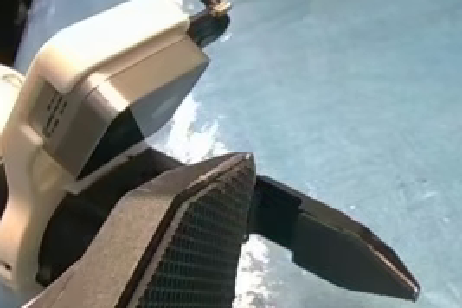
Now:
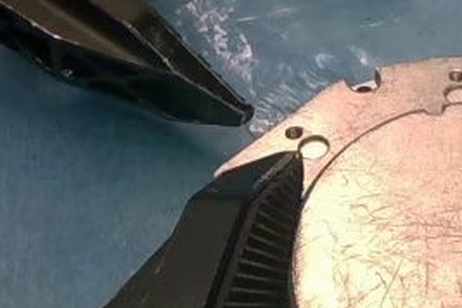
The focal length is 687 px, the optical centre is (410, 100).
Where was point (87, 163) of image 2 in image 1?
out of view
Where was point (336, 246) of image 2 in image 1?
out of view
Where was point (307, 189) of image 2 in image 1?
out of view
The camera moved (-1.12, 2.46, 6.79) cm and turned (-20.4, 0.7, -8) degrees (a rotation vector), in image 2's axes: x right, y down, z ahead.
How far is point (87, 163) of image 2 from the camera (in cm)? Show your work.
Match in image 1: out of view, so can't triangulate
Depth ≈ 15.9 cm
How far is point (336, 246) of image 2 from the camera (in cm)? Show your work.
Match in image 1: out of view, so can't triangulate
Depth ≈ 9.7 cm
